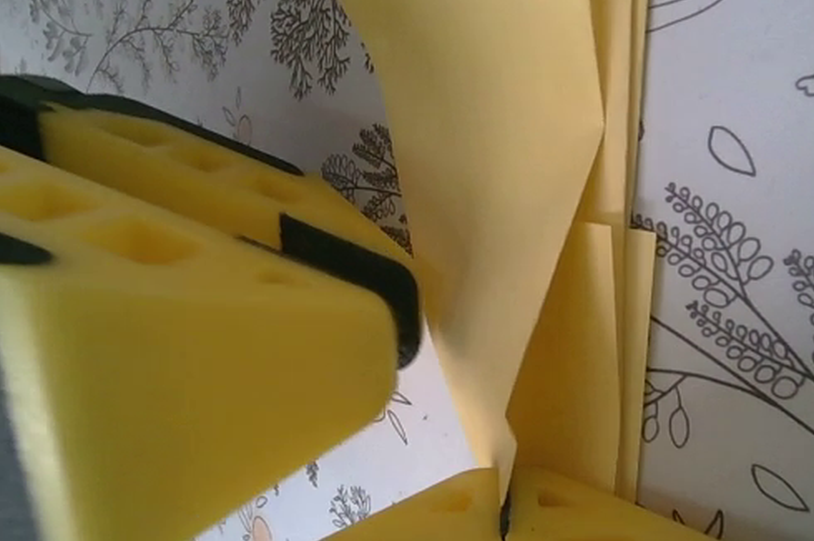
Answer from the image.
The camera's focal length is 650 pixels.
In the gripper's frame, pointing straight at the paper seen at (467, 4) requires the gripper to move up.
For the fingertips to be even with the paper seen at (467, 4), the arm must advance 3 centimeters.
